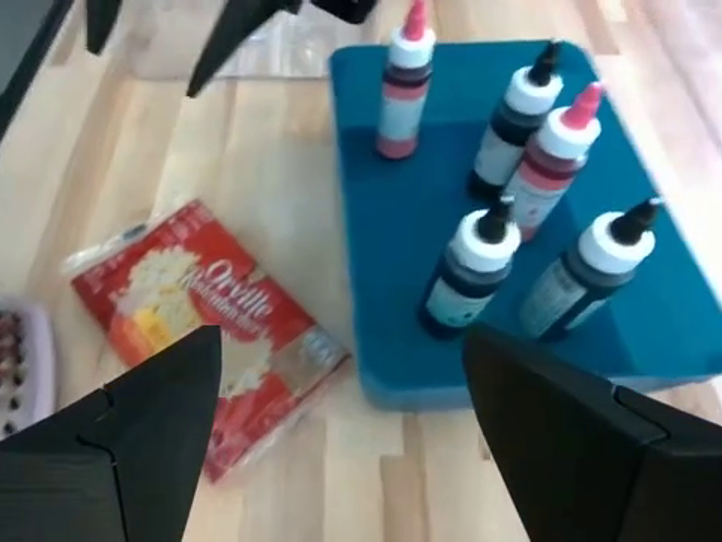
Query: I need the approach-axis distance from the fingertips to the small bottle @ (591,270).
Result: 4.9 in
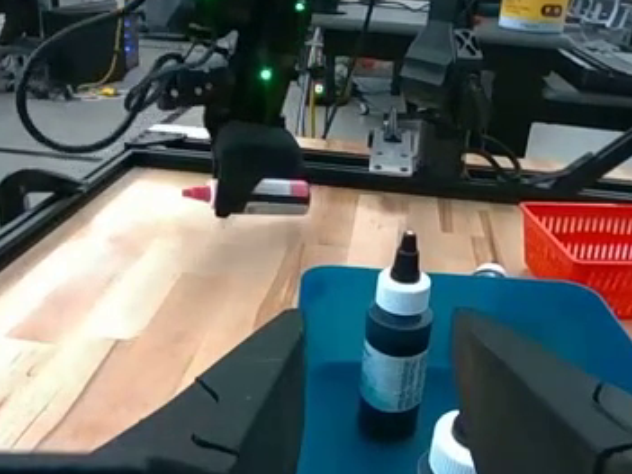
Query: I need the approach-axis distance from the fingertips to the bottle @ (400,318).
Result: 6.6 in
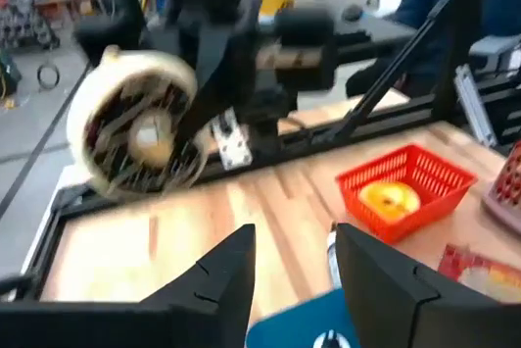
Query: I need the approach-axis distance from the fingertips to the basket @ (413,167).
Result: 14.6 in
